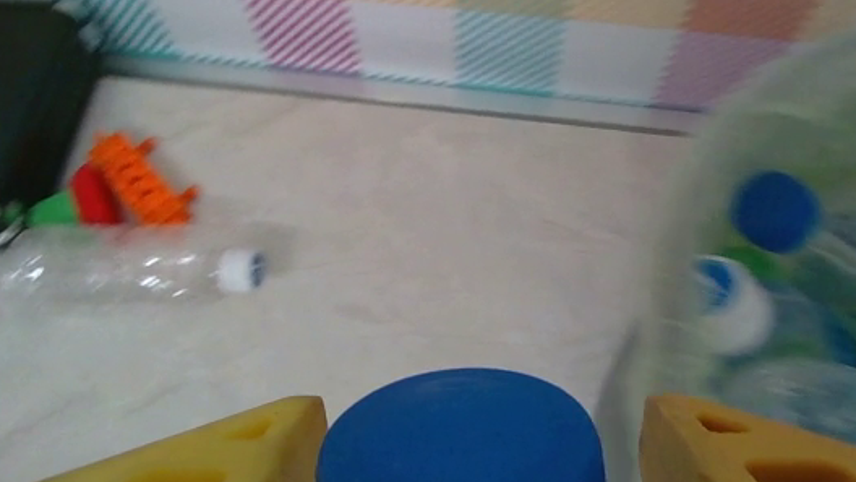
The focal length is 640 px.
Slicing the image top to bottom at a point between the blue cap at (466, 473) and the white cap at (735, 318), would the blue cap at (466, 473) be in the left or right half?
left
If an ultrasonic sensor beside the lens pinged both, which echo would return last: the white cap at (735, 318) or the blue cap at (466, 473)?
the white cap
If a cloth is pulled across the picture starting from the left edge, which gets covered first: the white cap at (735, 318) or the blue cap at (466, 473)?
the blue cap
